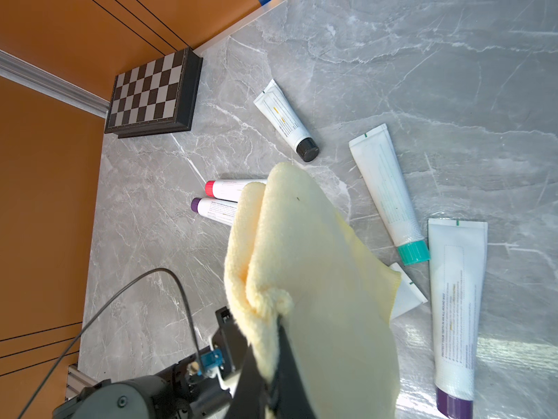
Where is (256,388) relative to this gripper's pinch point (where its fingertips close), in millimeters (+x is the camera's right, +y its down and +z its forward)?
(-3, -3, -31)

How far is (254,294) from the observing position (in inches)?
3.29

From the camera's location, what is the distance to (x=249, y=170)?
41.1cm

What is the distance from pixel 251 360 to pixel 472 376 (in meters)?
0.255

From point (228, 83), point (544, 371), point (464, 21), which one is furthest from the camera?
point (228, 83)

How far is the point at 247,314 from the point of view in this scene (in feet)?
0.266

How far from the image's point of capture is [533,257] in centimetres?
23.1

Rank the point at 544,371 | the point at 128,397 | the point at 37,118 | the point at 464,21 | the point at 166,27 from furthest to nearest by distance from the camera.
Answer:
1. the point at 37,118
2. the point at 166,27
3. the point at 464,21
4. the point at 544,371
5. the point at 128,397

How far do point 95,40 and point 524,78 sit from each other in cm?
78.6

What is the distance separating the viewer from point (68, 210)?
642mm

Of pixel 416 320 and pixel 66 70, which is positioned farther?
pixel 66 70

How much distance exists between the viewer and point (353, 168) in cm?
32.4

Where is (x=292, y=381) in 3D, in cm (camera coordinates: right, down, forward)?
(0.4, 4.5, 6.8)

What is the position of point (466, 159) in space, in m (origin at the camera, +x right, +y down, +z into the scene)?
(0.204, -0.051, 0.264)

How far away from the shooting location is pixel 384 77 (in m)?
0.318

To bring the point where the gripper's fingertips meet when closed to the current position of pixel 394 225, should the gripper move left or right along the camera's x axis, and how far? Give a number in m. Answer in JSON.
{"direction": "right", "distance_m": 0.132}

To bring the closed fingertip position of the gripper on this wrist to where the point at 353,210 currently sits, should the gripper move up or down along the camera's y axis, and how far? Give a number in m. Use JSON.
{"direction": "up", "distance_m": 0.048}

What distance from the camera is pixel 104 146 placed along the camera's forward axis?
0.700 metres

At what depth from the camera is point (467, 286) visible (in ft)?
0.784

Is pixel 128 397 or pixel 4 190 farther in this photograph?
pixel 4 190

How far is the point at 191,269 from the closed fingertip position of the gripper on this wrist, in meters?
0.394

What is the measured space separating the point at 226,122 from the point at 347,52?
239 mm

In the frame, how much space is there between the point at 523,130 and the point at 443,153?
6.7 centimetres

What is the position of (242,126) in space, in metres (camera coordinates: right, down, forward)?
(-0.070, -0.144, 0.433)

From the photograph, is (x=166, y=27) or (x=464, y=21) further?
(x=166, y=27)

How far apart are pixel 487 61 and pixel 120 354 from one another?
79.8 cm

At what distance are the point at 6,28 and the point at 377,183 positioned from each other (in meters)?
0.838
